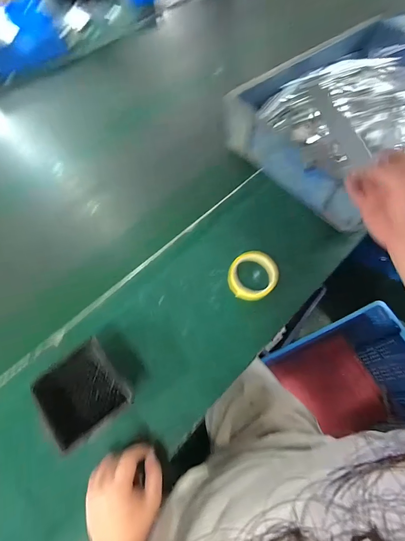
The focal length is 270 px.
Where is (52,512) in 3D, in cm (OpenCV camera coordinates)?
(-23.5, 37.9, 43.1)

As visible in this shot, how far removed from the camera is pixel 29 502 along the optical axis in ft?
1.396

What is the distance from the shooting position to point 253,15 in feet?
4.817

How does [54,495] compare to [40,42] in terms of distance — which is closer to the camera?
[54,495]

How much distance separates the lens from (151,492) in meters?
0.374

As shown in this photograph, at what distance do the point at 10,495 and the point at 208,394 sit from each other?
0.336 metres

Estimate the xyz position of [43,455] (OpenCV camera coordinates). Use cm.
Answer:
(-26.3, 30.6, 45.5)

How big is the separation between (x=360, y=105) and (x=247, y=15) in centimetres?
122.6

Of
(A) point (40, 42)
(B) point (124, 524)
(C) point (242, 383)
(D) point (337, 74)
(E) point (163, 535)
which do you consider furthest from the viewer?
(A) point (40, 42)

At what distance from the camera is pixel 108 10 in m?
1.108

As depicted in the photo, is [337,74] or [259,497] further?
[337,74]

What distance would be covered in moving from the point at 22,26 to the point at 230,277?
3.475 ft

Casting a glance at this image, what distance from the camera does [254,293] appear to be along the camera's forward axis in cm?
54.1

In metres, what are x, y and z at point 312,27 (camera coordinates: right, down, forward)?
(0.719, -1.586, 1.791)

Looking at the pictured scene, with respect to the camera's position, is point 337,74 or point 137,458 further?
point 337,74

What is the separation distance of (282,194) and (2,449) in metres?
0.712

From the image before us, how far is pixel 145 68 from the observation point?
3.875 ft

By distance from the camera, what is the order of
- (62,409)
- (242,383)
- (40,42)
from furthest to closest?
1. (40,42)
2. (242,383)
3. (62,409)

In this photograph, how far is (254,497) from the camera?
0.367 m

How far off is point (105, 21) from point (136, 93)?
25.7 cm

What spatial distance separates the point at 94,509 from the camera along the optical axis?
366mm

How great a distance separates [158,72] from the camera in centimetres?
122.9

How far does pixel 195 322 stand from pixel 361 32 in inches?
39.67
